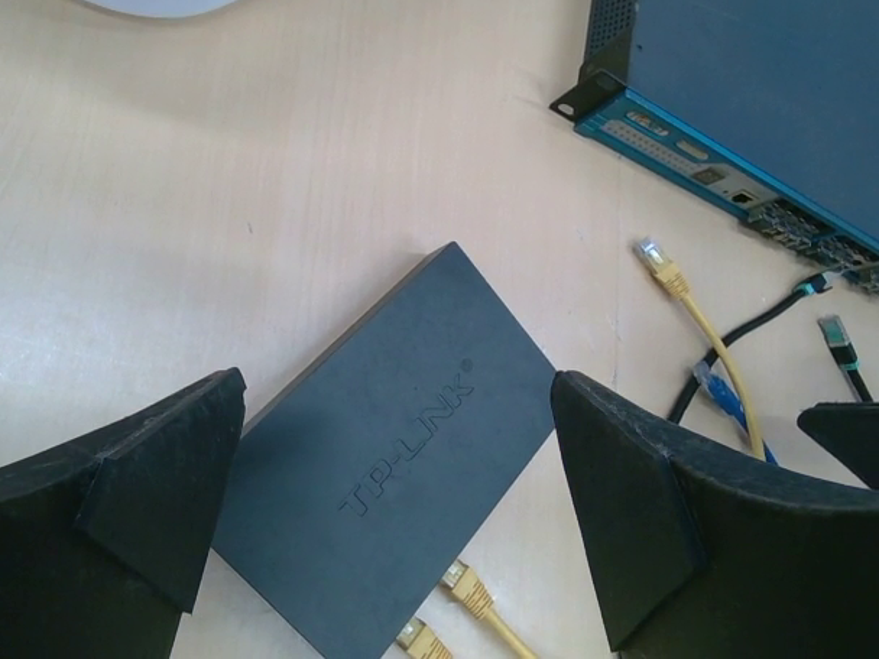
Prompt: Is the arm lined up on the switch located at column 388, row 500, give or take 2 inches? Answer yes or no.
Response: No.

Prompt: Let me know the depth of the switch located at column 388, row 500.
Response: 8.8 inches, roughly.

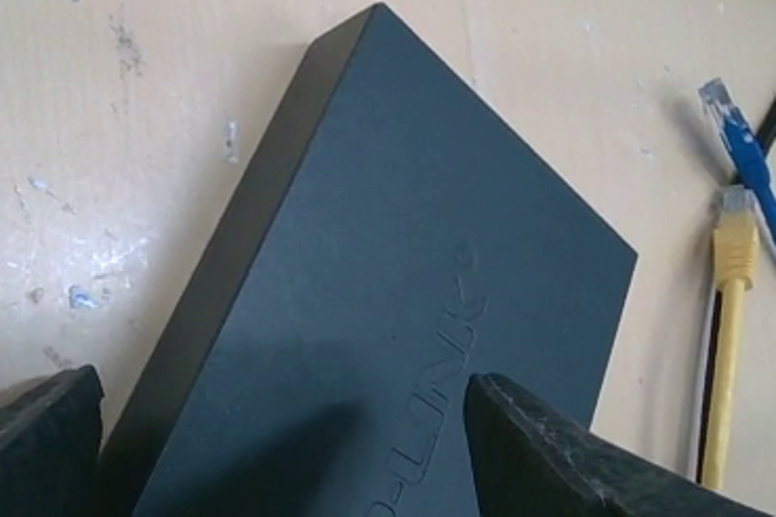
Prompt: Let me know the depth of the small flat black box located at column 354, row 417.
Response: 6.0 inches, roughly.

